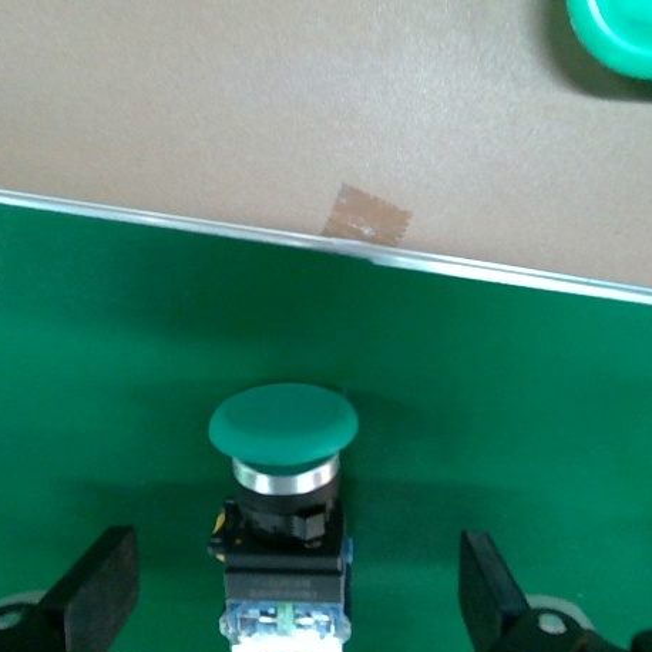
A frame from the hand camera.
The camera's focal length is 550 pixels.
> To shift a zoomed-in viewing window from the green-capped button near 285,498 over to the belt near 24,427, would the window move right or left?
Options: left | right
left
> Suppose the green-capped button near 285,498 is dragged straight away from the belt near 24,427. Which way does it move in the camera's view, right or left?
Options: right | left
right
